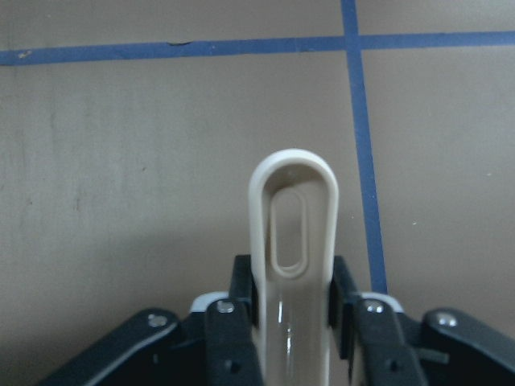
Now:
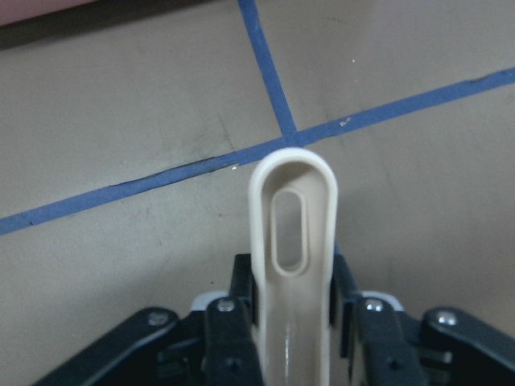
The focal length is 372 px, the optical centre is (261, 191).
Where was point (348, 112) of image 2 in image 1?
[31, 45]
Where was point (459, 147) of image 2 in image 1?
[136, 106]
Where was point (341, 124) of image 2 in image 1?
[20, 55]
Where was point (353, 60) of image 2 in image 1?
out of view
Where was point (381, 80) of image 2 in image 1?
[77, 22]
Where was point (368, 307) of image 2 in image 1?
on the gripper
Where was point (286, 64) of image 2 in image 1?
out of view
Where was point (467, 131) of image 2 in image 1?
[150, 92]
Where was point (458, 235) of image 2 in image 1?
[105, 192]
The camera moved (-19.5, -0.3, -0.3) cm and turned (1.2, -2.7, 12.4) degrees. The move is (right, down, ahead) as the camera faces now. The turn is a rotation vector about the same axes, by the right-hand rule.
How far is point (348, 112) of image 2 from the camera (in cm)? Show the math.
In image 1: (31, 45)
Lens distortion: small
Corrected for the turn = (31, 45) rotated by (-1.2, 2.7, -12.4) degrees = (32, 107)
Disparity in x = 32 - 348 = -316 px
Pixels from centre = 32 - 261 = -229 px
Depth = (focal length * move right - pixels from centre * move ahead) / disparity = (372 * (-19.5) - (-229) * (-0.3)) / (-316) = (-7254 - 68.7) / (-316) = -7322.7 / (-316) = 23.2 cm
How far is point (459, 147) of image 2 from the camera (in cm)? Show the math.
In image 1: (136, 106)
Lens distortion: small
Corrected for the turn = (136, 106) rotated by (-1.2, 2.7, -12.4) degrees = (141, 142)
Disparity in x = 141 - 459 = -318 px
Pixels from centre = 141 - 261 = -120 px
Depth = (focal length * move right - pixels from centre * move ahead) / disparity = (372 * (-19.5) - (-120) * (-0.3)) / (-318) = (-7254 - 36) / (-318) = -7290 / (-318) = 22.9 cm
